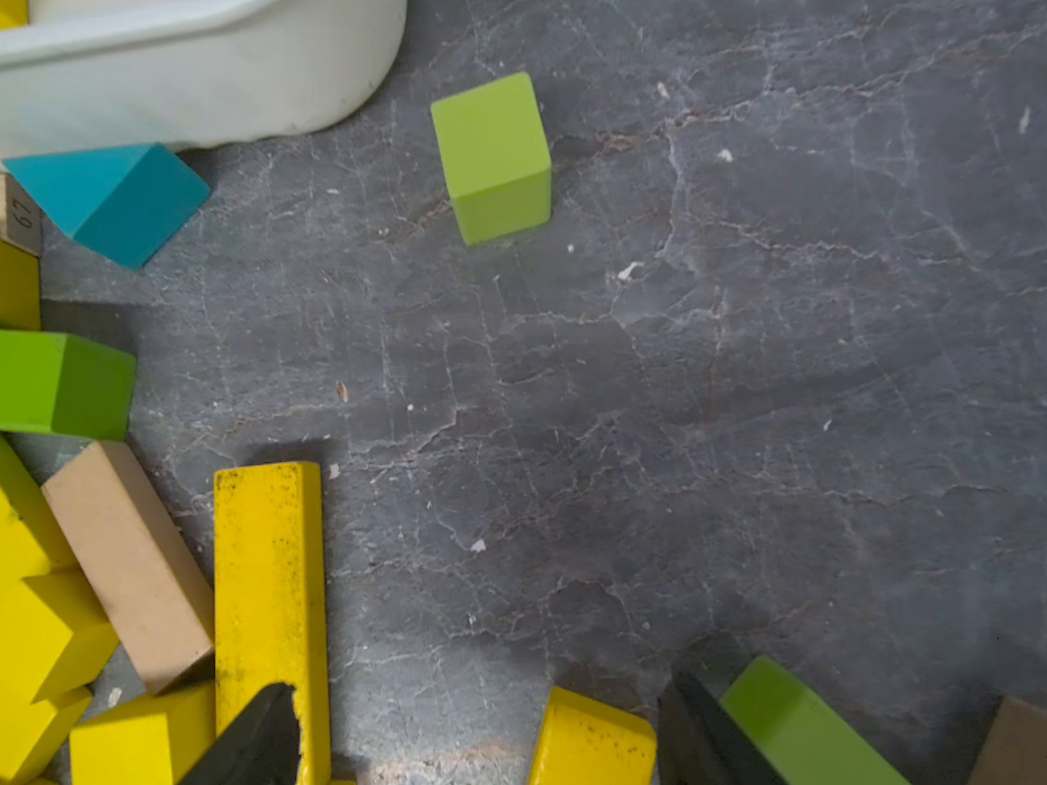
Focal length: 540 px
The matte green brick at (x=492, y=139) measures 3.0cm across.
